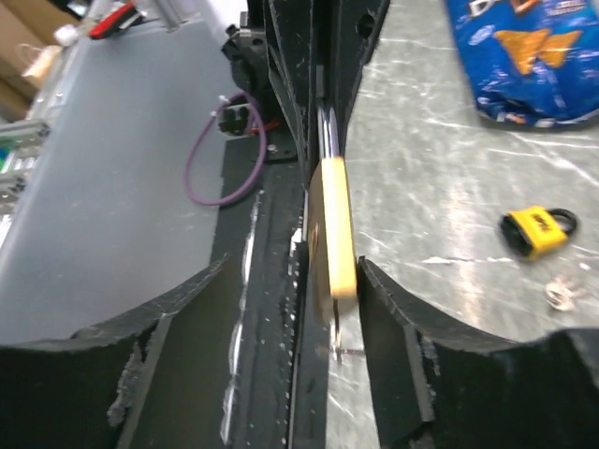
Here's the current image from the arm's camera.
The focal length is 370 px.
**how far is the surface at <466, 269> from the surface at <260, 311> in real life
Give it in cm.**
I get 23.1 centimetres.

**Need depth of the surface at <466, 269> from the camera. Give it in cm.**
I'd say 38.9 centimetres.

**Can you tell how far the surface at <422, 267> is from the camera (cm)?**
40.1 centimetres, roughly.

